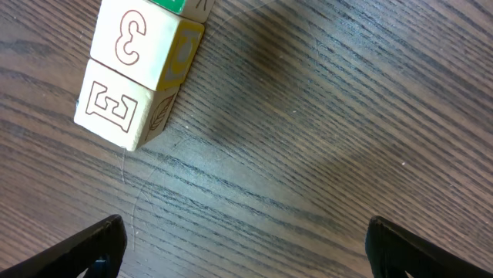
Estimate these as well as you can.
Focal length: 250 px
Measured sideways from the fingers, the position of the block at 122,111 is 2.0 inches to the left.
Looking down the gripper's axis, the fingertips are behind the block at 122,111 by 1.0 inches.
